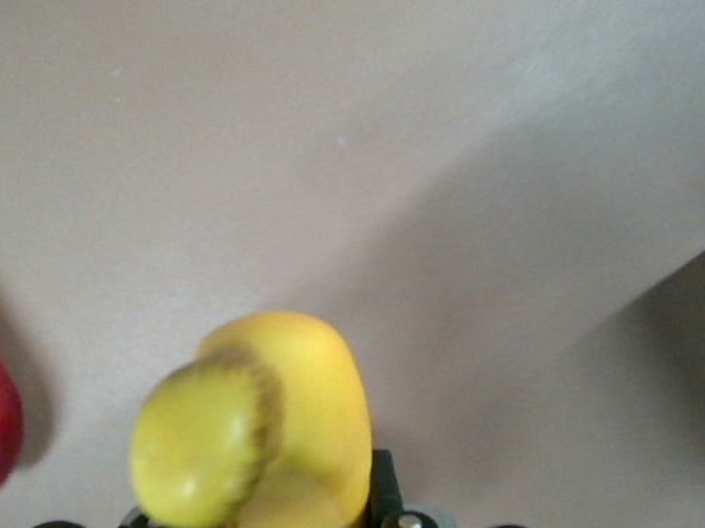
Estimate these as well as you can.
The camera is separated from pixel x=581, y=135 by 309 mm.
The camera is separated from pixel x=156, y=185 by 300 mm.
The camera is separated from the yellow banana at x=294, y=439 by 113 mm.
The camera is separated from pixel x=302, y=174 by 303 mm.
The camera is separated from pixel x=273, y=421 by 104 mm.
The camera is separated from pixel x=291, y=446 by 113 mm.
